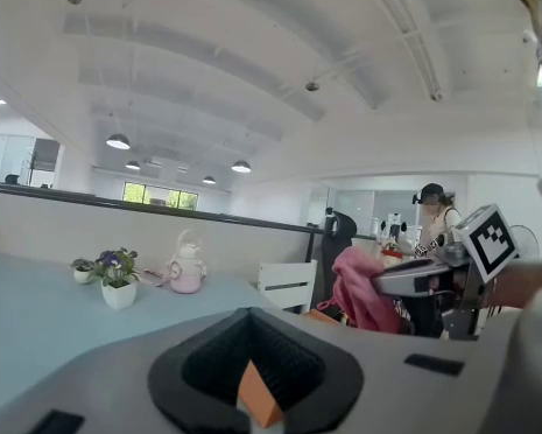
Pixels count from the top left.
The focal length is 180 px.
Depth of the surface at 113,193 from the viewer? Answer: Somewhere near 419.9 centimetres.
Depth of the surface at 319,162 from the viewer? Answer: Somewhere near 392.3 centimetres.
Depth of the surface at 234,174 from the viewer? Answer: Somewhere near 600.7 centimetres.
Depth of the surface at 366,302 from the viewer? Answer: Somewhere near 21.1 centimetres.
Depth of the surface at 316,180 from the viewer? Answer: Somewhere near 410.3 centimetres.
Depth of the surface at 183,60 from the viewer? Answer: Somewhere near 239.4 centimetres.
